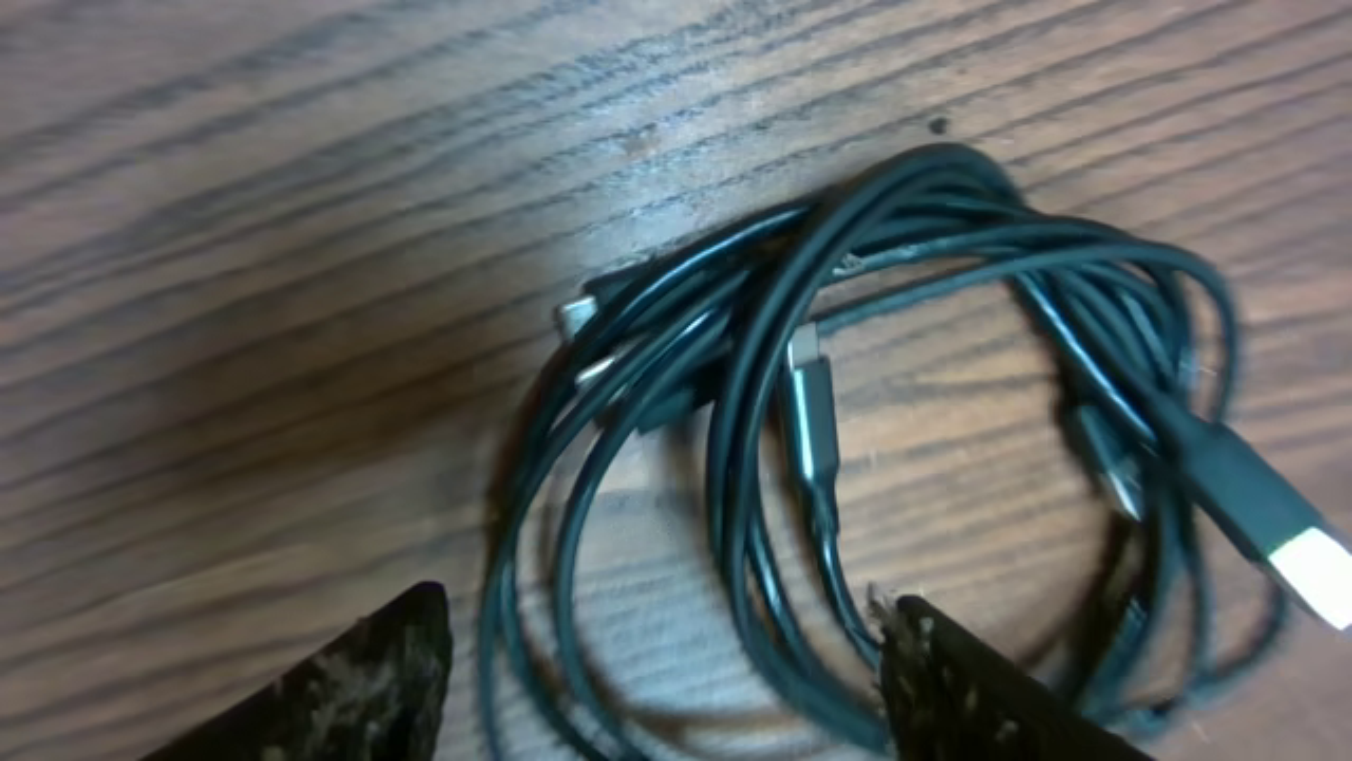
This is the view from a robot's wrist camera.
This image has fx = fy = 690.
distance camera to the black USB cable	145 mm
